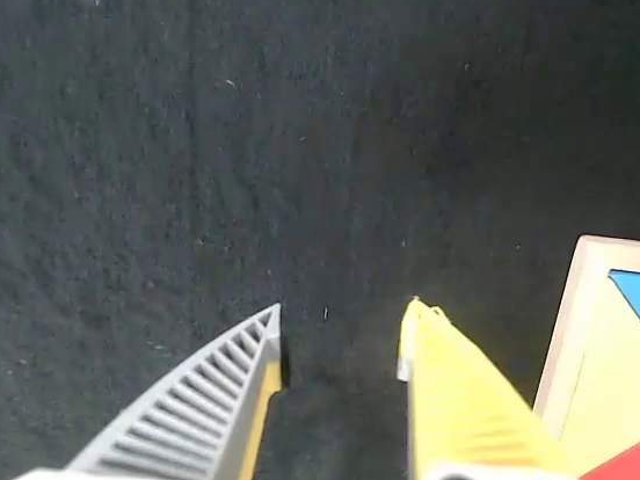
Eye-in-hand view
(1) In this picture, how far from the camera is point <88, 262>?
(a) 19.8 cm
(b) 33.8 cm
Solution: a
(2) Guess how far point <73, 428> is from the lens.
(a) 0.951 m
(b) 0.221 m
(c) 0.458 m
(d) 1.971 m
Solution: b
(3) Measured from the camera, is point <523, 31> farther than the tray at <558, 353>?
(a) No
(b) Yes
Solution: a
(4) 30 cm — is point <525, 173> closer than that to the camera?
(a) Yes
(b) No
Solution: a
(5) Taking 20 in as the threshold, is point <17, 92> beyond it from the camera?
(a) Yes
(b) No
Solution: b
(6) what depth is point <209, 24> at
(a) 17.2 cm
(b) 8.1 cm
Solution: a
